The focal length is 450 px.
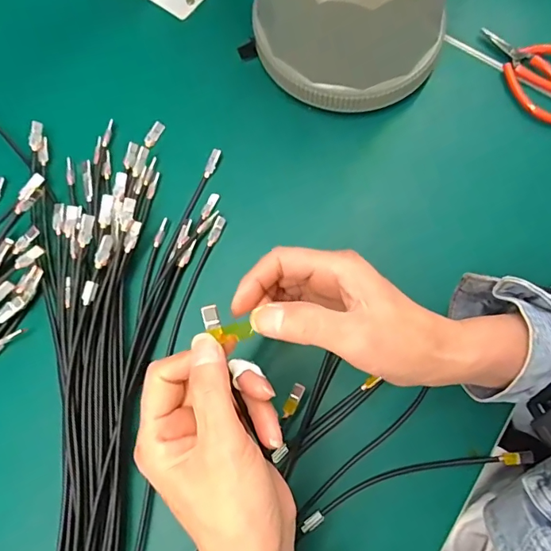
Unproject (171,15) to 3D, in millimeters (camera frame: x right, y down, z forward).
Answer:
(-94, -239, 420)

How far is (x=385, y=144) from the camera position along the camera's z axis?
0.382 metres

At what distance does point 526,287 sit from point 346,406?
0.491 ft

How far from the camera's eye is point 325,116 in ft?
1.257

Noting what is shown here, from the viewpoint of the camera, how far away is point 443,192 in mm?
381

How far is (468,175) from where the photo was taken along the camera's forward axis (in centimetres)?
38.4

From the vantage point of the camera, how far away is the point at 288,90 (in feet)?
1.247

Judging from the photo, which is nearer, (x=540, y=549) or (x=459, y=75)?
(x=540, y=549)

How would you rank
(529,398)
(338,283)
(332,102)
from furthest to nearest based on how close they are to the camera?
(332,102) > (529,398) > (338,283)

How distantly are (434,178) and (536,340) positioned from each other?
181mm

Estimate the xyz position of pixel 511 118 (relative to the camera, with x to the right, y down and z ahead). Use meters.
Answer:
(0.209, -0.139, 0.376)

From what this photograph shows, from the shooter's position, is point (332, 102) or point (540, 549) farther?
point (332, 102)

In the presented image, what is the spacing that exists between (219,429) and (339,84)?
277 millimetres

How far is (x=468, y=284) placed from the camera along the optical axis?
30.1 centimetres

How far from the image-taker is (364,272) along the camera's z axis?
23.7 cm

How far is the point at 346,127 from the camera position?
38.2 cm

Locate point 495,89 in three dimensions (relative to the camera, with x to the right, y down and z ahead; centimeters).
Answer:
(19.6, -16.6, 37.9)

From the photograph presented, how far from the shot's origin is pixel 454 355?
0.772 feet

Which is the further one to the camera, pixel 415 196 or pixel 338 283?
pixel 415 196

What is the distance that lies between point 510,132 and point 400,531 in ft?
1.108

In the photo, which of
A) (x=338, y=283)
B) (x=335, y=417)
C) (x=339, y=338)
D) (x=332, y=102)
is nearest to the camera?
(x=339, y=338)

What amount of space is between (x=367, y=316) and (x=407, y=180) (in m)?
0.201

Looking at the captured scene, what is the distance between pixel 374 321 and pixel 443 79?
10.87 inches
